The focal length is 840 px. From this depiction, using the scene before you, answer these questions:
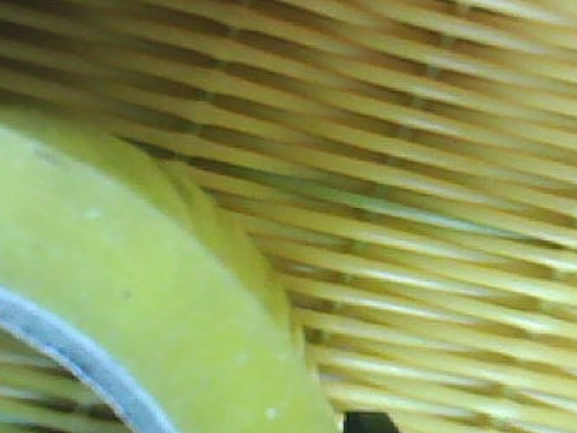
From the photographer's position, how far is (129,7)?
0.14m

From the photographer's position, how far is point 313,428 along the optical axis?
0.08 metres

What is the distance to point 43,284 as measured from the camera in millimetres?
71

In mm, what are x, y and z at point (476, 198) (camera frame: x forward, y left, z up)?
(153, -34, 3)

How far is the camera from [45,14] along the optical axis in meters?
0.14

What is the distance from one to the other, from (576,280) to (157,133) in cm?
8.1

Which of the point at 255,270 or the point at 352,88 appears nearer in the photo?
the point at 255,270

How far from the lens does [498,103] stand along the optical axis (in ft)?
0.50

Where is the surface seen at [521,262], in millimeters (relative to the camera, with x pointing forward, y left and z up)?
(156, -43, -8)

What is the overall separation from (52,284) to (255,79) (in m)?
0.08

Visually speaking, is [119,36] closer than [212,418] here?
No

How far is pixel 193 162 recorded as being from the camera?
0.481 feet

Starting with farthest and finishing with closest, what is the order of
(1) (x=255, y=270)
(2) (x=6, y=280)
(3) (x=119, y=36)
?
(3) (x=119, y=36)
(1) (x=255, y=270)
(2) (x=6, y=280)

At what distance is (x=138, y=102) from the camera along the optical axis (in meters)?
0.14

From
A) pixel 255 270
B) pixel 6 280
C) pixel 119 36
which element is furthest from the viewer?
pixel 119 36

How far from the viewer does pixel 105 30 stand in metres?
0.14

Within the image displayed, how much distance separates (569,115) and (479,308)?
3.8cm

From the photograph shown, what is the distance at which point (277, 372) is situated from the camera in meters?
0.08

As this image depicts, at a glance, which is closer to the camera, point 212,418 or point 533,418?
point 212,418

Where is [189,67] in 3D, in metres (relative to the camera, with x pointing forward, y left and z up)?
(0.145, 0.017, 0.025)

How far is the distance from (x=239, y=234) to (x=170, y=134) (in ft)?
0.08

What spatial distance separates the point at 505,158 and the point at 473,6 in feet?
0.09
